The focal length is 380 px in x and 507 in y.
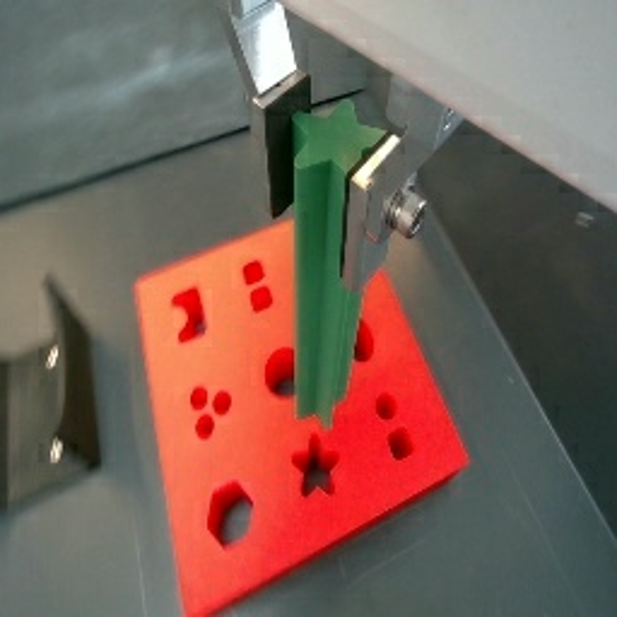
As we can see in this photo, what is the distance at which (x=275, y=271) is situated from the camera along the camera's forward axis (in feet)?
1.220

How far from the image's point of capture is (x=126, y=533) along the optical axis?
324 millimetres

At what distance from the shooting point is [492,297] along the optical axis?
403mm

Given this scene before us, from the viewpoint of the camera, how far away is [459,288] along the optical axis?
425mm

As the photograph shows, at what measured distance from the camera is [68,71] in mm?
454

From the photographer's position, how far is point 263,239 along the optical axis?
0.387m

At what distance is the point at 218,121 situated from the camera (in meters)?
0.516

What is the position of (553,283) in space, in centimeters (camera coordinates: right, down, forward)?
(22.6, -1.7, 33.5)

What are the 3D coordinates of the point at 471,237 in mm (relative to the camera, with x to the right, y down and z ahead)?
(189, -59, 418)

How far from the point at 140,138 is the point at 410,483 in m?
0.450

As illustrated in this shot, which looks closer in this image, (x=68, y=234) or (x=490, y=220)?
(x=490, y=220)

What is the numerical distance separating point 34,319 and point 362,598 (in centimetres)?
39.4

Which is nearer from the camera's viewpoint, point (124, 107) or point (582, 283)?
point (582, 283)

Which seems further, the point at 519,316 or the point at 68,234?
the point at 68,234

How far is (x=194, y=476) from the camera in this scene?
0.966 feet

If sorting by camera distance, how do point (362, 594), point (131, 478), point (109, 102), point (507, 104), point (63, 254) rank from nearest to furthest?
point (507, 104) < point (362, 594) < point (131, 478) < point (63, 254) < point (109, 102)

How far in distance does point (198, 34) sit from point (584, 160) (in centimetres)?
51.9

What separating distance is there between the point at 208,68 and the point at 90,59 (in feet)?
0.464

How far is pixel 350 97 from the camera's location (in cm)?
55.6

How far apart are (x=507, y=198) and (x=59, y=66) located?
1.708 feet

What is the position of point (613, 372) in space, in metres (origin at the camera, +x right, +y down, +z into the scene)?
(0.253, 0.039, 0.302)

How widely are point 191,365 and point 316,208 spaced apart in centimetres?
23.1

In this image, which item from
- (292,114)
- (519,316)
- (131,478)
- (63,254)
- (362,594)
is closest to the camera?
(292,114)
